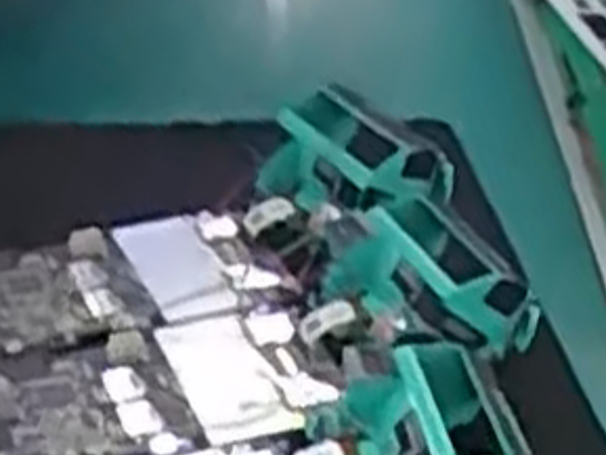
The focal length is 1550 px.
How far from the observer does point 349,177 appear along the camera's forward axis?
1.940ft

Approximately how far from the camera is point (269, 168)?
626 mm

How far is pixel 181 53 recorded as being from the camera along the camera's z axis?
1.088 m

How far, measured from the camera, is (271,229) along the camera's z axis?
60.2cm

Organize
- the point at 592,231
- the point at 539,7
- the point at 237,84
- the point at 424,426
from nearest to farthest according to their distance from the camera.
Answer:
the point at 424,426 < the point at 592,231 < the point at 539,7 < the point at 237,84

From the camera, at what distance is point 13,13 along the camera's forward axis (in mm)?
1162

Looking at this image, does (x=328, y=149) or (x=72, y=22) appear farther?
(x=72, y=22)

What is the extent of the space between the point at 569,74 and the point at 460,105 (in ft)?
0.251

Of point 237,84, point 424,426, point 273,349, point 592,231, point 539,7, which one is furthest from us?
point 237,84

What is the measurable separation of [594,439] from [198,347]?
0.467ft

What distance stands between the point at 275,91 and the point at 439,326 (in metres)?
0.519

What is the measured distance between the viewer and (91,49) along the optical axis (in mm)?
1132

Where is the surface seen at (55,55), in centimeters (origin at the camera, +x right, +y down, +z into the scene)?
(-17.8, -12.5, 114.7)

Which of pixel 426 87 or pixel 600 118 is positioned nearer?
pixel 600 118

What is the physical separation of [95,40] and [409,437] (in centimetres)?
71.4

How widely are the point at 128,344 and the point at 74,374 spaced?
24 millimetres

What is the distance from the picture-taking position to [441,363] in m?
0.501

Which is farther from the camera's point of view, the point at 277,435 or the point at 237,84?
the point at 237,84

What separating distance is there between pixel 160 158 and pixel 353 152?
91 millimetres

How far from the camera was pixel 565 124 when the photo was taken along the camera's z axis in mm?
754

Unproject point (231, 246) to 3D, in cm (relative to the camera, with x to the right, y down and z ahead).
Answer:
(-2.7, 0.7, 60.4)

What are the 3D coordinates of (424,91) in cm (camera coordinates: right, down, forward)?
(7.0, -7.9, 89.0)

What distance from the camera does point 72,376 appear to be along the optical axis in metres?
0.532
